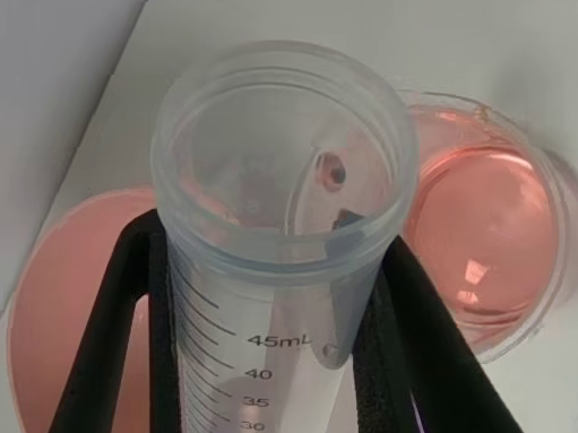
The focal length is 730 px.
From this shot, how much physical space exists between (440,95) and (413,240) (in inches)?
2.43

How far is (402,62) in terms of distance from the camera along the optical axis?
0.328 meters

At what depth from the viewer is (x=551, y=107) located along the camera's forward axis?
0.989 ft

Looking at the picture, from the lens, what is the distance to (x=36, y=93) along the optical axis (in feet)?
1.180

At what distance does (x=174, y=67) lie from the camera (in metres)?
0.379

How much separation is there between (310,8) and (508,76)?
95 millimetres

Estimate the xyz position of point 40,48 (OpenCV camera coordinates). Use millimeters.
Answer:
(-121, -82, 346)

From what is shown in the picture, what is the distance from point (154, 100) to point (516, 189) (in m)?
0.187

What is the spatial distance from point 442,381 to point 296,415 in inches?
1.65

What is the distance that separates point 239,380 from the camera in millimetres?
117

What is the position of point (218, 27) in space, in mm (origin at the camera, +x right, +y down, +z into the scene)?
(-36, -94, 368)

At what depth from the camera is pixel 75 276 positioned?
34.1cm

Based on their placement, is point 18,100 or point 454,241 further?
point 18,100

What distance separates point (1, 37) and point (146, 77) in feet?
0.274

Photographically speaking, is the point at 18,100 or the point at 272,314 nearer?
the point at 272,314

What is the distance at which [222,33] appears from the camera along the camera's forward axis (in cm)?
36.6

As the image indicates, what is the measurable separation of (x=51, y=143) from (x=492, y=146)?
8.86 inches

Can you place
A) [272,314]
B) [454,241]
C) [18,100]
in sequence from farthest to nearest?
[18,100] → [454,241] → [272,314]

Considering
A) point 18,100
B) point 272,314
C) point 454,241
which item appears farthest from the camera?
point 18,100

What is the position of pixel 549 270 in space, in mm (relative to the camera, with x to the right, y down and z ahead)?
(100, 22, 299)

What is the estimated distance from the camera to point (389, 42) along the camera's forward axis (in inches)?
12.98

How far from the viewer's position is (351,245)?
100 mm
